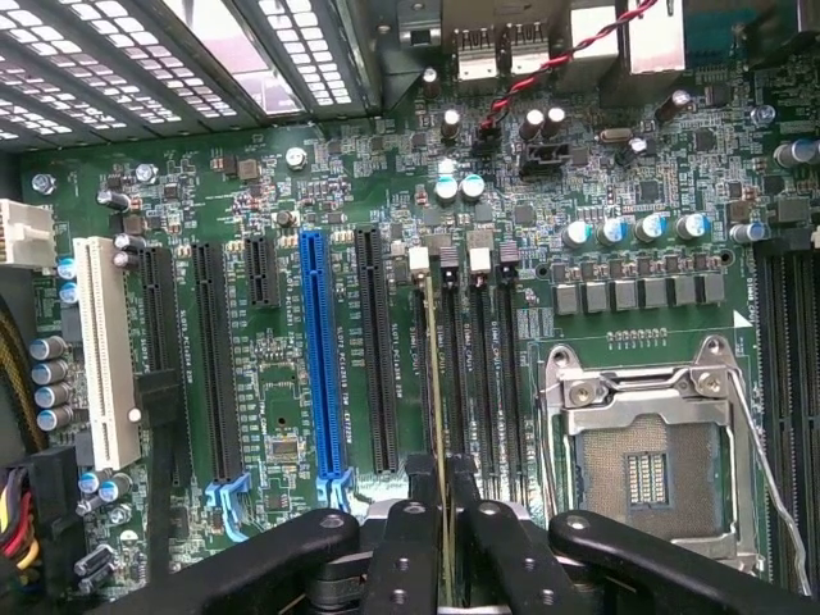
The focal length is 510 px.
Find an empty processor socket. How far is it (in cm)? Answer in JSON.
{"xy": [647, 468], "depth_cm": 18.5}
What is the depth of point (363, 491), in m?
0.193
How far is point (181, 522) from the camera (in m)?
0.198
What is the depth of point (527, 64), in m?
0.170
